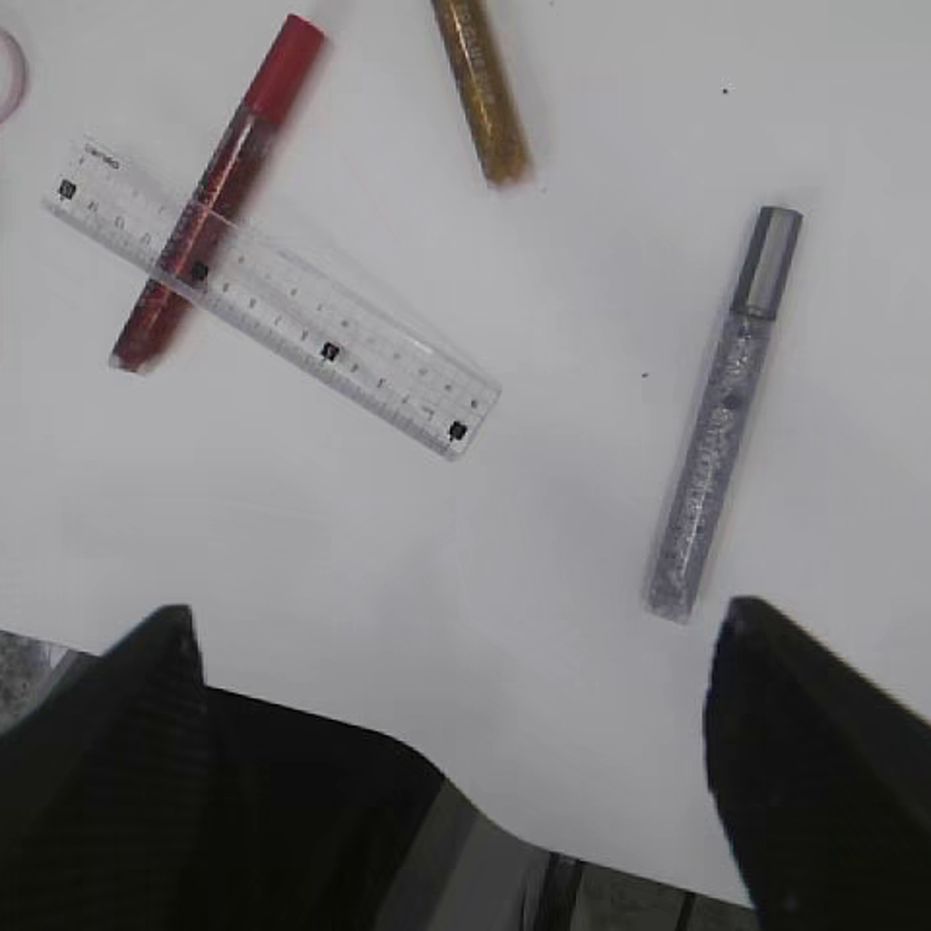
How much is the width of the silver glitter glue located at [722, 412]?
Maybe 1.5 centimeters.
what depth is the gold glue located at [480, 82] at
Depth: 29.0 centimeters.
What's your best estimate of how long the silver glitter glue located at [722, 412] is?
close to 12.8 centimeters
